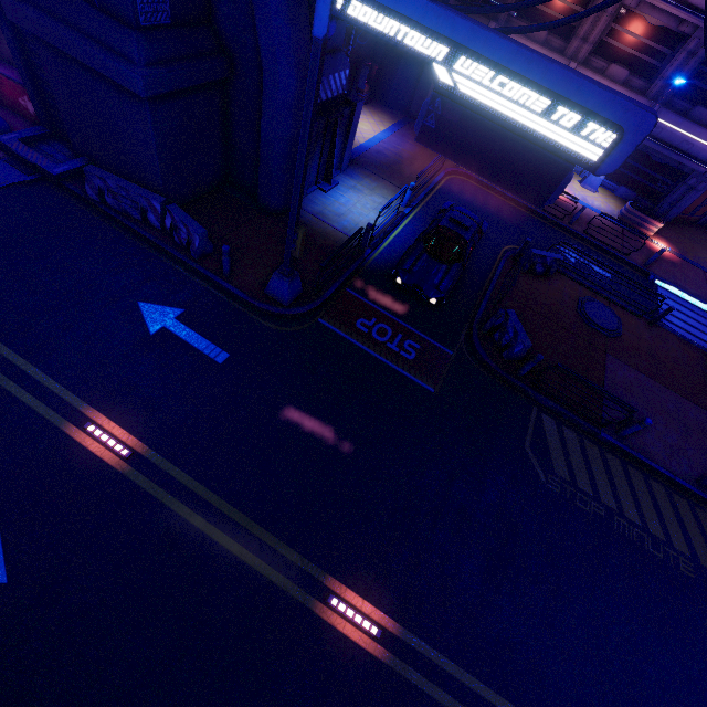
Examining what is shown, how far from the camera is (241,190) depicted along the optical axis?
13.2m

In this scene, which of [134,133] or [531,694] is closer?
[531,694]

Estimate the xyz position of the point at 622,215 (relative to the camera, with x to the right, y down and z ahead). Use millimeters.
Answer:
(15789, -8073, 20750)

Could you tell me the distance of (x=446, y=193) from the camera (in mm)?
17641

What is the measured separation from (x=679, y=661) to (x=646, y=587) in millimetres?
1412

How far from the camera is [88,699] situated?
5.48m

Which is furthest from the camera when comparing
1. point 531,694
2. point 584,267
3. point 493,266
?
point 584,267

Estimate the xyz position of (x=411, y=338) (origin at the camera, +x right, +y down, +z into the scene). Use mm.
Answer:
(1888, -485, 11508)

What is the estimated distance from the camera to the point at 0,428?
718 cm

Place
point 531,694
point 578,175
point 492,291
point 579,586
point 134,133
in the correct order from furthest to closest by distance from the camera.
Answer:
point 578,175
point 492,291
point 134,133
point 579,586
point 531,694

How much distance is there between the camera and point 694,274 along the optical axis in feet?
63.7

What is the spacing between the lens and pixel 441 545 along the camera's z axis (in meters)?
8.13

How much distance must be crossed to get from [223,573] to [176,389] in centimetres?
421

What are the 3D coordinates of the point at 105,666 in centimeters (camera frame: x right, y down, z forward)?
(-401, 507, 572)

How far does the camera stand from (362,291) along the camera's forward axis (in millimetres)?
12164

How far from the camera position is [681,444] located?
11719mm

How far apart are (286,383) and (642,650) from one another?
10.3 meters

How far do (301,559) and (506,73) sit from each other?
30.0ft

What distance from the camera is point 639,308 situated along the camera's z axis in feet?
49.9

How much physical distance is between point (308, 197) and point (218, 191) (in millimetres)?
3393

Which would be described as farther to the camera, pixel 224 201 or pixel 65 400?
pixel 224 201

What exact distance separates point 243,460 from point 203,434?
43.2 inches

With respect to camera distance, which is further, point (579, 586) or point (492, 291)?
point (492, 291)
